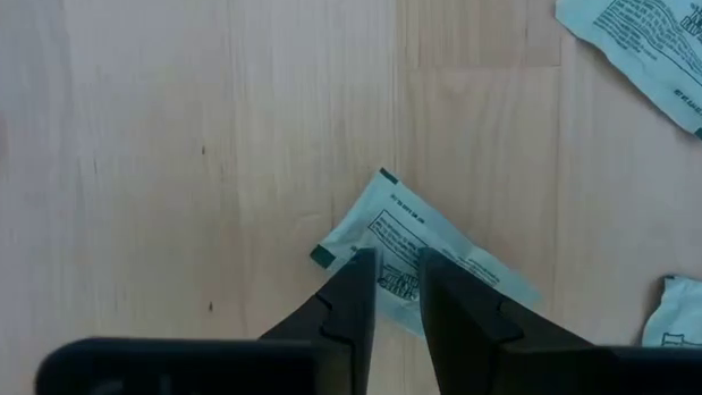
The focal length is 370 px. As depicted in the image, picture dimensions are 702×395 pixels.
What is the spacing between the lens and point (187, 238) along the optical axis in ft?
0.33

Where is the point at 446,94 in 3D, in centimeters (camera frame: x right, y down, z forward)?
(2.5, -2.7, 9.6)

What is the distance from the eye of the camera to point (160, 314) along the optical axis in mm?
103

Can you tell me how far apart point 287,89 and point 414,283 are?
0.06 metres

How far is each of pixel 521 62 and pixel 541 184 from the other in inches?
1.28

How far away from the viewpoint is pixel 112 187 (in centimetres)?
9.9

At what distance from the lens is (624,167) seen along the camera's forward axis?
9.8cm

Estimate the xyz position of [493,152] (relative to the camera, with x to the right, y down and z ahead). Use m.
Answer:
(0.038, -0.012, 0.098)

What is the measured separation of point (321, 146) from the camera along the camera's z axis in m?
0.10

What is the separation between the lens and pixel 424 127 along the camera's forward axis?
97 millimetres

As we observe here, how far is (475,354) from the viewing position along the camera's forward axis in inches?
2.44

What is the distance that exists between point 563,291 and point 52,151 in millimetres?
145

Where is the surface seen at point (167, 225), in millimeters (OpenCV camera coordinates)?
(-50, 8, 100)

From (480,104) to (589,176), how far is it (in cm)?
3.6

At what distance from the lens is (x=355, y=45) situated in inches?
3.73

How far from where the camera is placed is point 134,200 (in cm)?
9.9

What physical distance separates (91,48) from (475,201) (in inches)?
4.29
